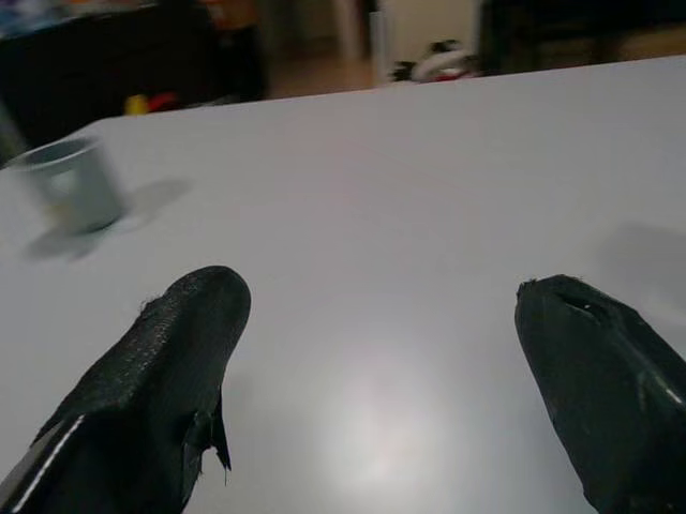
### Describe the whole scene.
Two dark, worn gripper fingers reach in from the bottom corners over a mostly empty white table. A pale grey cup stands near the table's left edge, casting a soft shadow. Beyond the table is a blurry room with dark furniture and some small colourful items.

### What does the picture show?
A gripper's two dark fingers are held open over a white table with a light grey cup standing on the left.

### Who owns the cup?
Can't tell from the photo.

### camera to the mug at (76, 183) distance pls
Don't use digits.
forty centimetres

